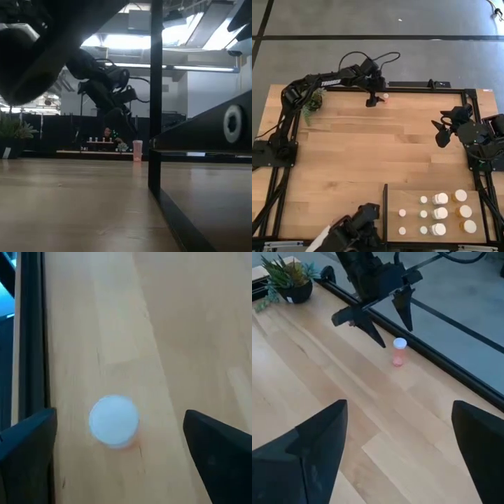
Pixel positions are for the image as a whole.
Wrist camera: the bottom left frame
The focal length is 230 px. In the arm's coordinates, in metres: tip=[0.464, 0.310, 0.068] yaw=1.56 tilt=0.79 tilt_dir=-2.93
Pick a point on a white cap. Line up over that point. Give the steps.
White cap: at (115, 420)
Spot straight below the gripper: (123, 423)
Error right in the picture ≈ -0.004 m
Error up in the picture ≈ 0.002 m
Picture right, in the arm's axes = (cos(yaw), sin(yaw)) = (cos(1.56), sin(1.56)) = (0.011, 1.000)
Picture up, in the arm's axes = (-sin(yaw), cos(yaw)) = (-1.000, 0.011)
Move = error right · picture right + error up · picture up = -0.004 · (0.011, 1.000) + 0.002 · (-1.000, 0.011) = (-0.002, -0.004) m
Goal = tip + move = (0.464, 0.310) + (-0.002, -0.004) = (0.462, 0.306) m
Length of the move = √((-0.002)² + (-0.004)²) = 0.004 m
Lined up before moving (within 0.02 m)? 0.004 < 0.02, so yes
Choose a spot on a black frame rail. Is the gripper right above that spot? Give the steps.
Black frame rail: at (30, 357)
Spot straight below the gripper: (123, 423)
Error right in the picture ≈ -0.083 m
Error up in the picture ≈ 0.070 m
Picture right, in the arm's axes = (cos(yaw), sin(yaw)) = (cos(1.56), sin(1.56)) = (0.011, 1.000)
Picture up, in the arm's axes = (-sin(yaw), cos(yaw)) = (-1.000, 0.011)
Move = error right · picture right + error up · picture up = -0.083 · (0.011, 1.000) + 0.070 · (-1.000, 0.011) = (-0.071, -0.082) m
Goal = tip + move = (0.464, 0.310) + (-0.071, -0.082) = (0.393, 0.228) m
Length of the move = √((-0.071)² + (-0.082)²) = 0.108 m
Lined up (within 0.02 m)? 0.108 ≥ 0.02, so no
